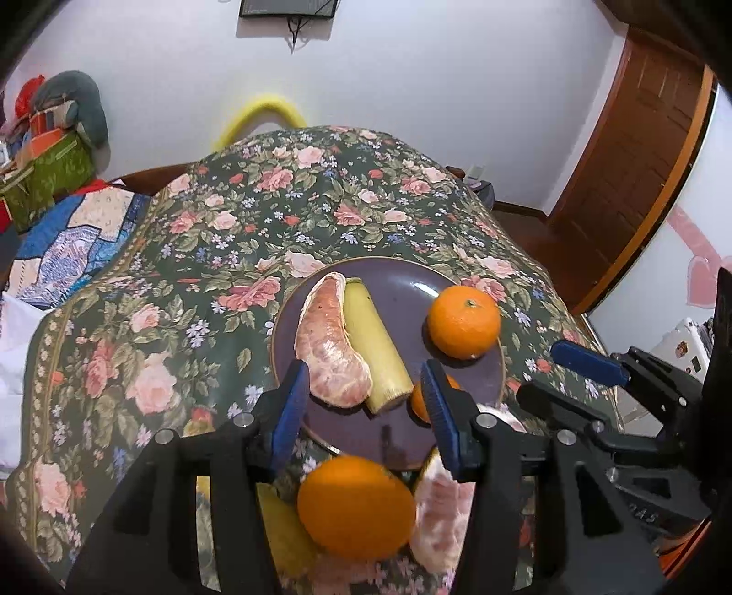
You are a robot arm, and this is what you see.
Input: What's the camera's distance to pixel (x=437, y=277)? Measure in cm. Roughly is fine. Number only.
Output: 28
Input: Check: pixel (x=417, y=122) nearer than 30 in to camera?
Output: No.
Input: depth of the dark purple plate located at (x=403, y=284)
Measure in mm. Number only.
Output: 272
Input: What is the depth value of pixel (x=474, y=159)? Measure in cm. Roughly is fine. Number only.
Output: 152
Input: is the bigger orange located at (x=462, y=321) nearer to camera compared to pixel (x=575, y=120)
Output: Yes.
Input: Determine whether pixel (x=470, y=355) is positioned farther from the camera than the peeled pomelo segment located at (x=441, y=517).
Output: Yes.
